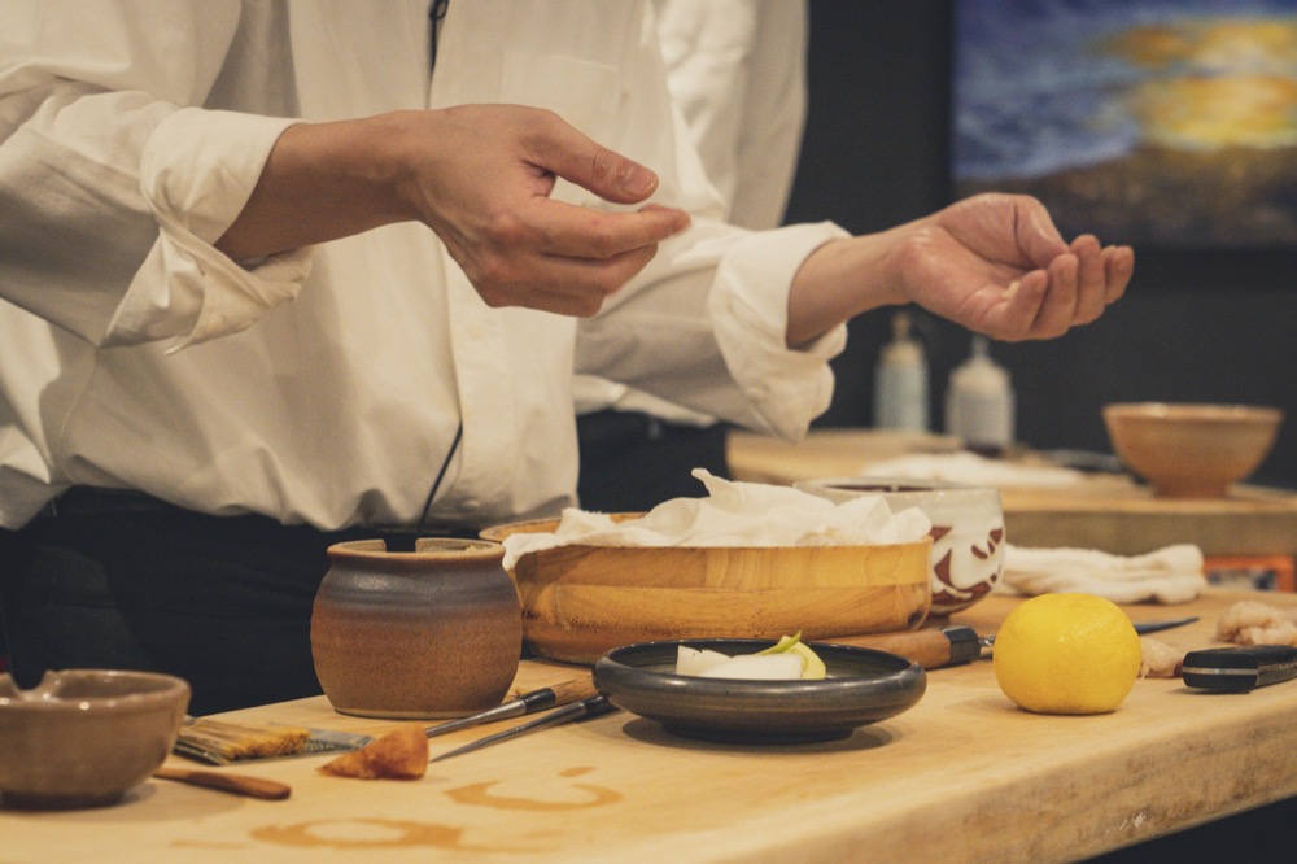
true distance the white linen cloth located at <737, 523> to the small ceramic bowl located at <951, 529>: 17 cm
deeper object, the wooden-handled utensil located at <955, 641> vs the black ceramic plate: The wooden-handled utensil
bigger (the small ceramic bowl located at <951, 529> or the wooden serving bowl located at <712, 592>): The wooden serving bowl
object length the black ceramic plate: 16 cm
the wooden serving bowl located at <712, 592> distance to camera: 135 cm
